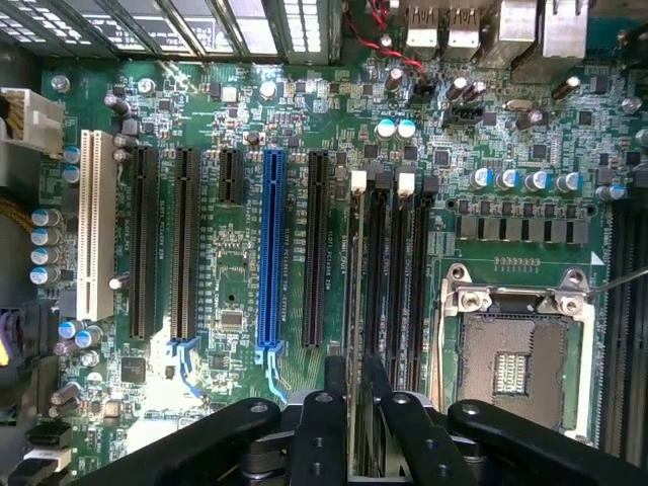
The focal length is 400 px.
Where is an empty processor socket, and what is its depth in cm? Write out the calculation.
Position in the image: (511, 355)
Edges: (461, 367), (561, 373)
Apparent span = √((561 - 461)² + (373 - 367)²) = 100 px
True span ≈ 4.8 cm
Depth = focal length × true span / apparent span = 400 × 4.8 / 100 = 19.2 cm
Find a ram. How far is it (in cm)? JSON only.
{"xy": [355, 294], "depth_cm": 18.8}
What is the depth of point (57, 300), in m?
0.19
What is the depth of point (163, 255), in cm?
19.2
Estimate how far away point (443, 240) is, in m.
0.19
